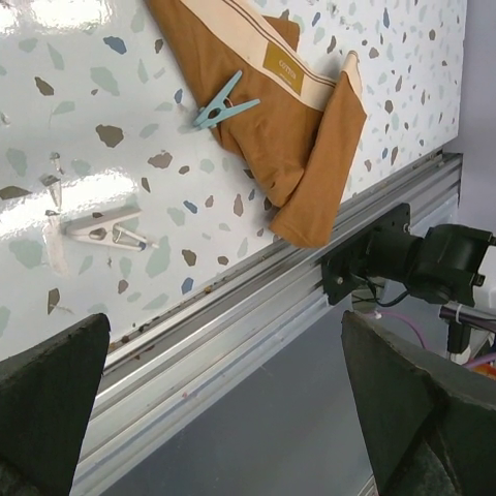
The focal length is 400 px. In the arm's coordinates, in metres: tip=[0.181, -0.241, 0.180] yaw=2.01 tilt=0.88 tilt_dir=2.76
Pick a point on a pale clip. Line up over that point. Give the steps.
Pale clip: pixel (107, 229)
Going straight down, the gripper lands at: (64, 233)
Gap right in the picture ≈ 0.026 m
Gap up in the picture ≈ 0.000 m
Picture right, in the arm's axes = (cos(yaw), sin(yaw)) = (cos(2.01), sin(2.01)) = (-0.425, 0.905)
Picture up, in the arm's axes = (-sin(yaw), cos(yaw)) = (-0.905, -0.425)
Move = gap right × picture right + gap up × picture up = 0.026 × (-0.425, 0.905) + 0.000 × (-0.905, -0.425) = (-0.011, 0.024) m
New position = tip + move = (0.181, -0.241) + (-0.011, 0.024) = (0.170, -0.217) m
Distance to move = √((-0.011)² + 0.024²) = 0.026 m
Lined up before the move (within 0.02 m)? 0.026 ≥ 0.02, so no
